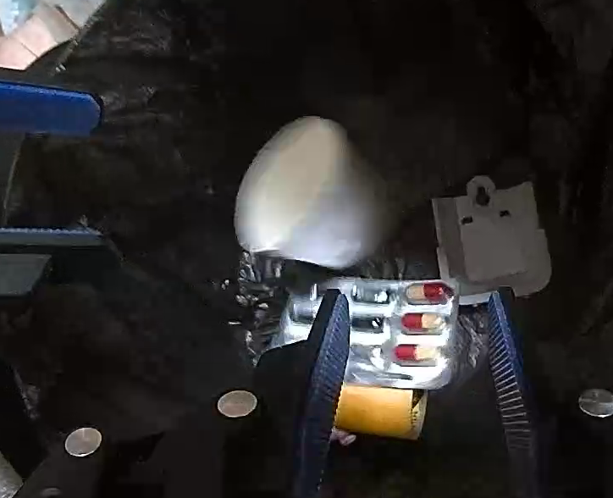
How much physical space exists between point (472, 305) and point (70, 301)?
0.189 metres

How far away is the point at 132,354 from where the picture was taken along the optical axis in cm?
23.2

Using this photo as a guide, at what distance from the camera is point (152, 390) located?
23.3 cm

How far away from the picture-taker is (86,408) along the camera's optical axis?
195 mm

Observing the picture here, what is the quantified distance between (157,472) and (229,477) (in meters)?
0.014

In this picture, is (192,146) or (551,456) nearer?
(551,456)

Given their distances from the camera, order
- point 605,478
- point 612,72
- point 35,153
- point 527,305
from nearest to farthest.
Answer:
point 605,478 < point 612,72 < point 35,153 < point 527,305

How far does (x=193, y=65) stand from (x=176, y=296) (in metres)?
0.120

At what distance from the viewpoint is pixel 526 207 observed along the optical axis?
25.4 cm

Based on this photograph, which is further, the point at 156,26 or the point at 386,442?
the point at 386,442

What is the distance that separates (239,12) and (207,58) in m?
0.028

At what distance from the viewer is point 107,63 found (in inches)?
7.62

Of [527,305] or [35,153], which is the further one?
[527,305]

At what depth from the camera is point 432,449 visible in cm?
24.1

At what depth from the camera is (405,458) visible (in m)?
0.245

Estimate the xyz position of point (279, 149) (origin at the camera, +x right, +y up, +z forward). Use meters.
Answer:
(-0.012, 0.043, 0.223)

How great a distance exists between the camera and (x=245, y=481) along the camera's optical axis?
0.257ft

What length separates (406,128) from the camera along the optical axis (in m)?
0.278

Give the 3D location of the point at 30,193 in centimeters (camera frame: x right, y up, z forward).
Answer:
(-11.5, 1.8, 19.0)

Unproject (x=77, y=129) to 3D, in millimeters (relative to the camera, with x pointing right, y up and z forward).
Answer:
(-79, 37, 161)

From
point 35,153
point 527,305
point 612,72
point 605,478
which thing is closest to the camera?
point 605,478

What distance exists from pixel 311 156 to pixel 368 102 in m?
0.078

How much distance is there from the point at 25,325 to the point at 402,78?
0.214 meters
